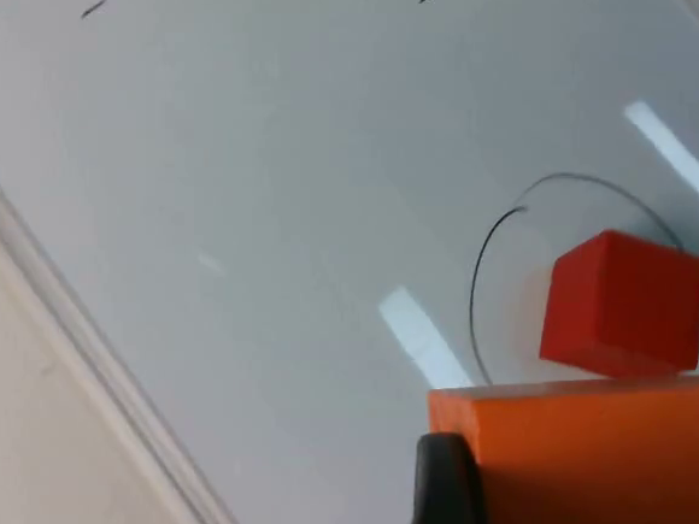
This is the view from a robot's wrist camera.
1. Which object has the greater depth, the red cube @ 623,301 or the circle @ 480,277?
the circle
2. how far away is the orange cube @ 589,463 from the camera in this shot
A rough figure will do.
4 inches
3. please estimate depth for the spot at 427,507
A rough figure will do.
4 inches
4. Distance, the spot at 224,119 to the orange cube @ 589,463? A rough figure will do.
12 inches
